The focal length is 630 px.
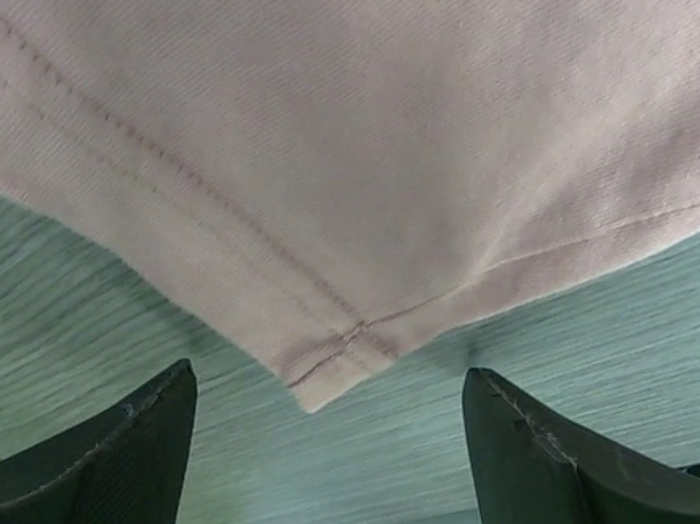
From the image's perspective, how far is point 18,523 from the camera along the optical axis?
0.063 m

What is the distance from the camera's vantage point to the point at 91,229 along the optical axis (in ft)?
0.391

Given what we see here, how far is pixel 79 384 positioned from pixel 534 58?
0.140 metres

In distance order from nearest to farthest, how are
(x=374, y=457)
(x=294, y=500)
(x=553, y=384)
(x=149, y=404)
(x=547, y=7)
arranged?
1. (x=547, y=7)
2. (x=149, y=404)
3. (x=553, y=384)
4. (x=374, y=457)
5. (x=294, y=500)

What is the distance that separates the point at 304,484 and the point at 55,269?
0.123 meters

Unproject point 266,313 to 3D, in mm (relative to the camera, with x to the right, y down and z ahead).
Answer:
(-18, 11, 131)

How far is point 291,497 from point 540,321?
130mm

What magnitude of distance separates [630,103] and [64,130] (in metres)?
0.088

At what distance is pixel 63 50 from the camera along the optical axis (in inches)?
3.65

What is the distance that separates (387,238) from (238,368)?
0.200 ft

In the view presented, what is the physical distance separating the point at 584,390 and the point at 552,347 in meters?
0.024

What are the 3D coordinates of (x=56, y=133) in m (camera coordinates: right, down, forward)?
(-0.047, -0.021, 0.102)

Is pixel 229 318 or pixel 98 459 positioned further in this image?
pixel 229 318

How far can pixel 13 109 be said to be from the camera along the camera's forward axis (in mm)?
99

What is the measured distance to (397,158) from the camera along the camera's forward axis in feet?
0.345

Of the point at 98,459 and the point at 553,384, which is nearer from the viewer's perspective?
the point at 98,459

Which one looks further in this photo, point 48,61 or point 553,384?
point 553,384

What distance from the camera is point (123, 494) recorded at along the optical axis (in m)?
0.095

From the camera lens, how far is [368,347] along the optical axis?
0.134 m

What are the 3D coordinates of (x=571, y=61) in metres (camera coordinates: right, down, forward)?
(0.031, -0.028, 0.090)

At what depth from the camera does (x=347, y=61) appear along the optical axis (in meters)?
0.092

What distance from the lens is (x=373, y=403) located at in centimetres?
16.9

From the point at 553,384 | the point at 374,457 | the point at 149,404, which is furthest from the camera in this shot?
the point at 374,457
